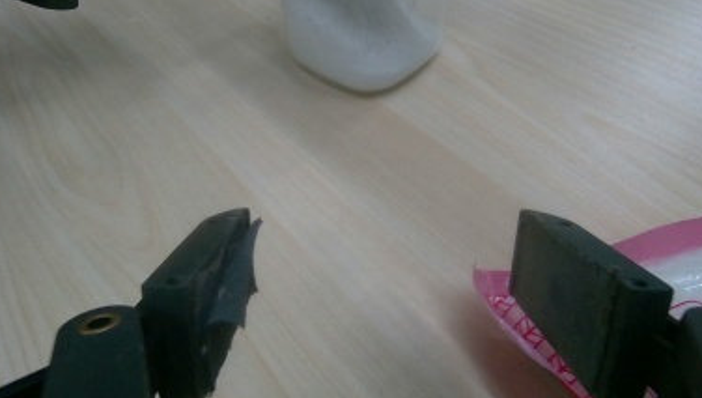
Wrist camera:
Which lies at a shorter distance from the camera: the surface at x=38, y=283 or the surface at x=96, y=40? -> The surface at x=38, y=283.
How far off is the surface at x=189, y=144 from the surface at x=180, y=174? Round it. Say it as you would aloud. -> Two centimetres.
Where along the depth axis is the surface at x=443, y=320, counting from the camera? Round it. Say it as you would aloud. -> Fourteen centimetres.
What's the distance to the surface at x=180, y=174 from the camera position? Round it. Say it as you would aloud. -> Eighteen centimetres.
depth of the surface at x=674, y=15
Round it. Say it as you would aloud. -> Twenty-five centimetres.
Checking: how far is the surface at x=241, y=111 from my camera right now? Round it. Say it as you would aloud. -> Twenty-one centimetres.
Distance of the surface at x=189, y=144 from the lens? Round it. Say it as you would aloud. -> Nineteen centimetres.
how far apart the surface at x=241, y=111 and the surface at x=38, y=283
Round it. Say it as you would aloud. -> Eleven centimetres.
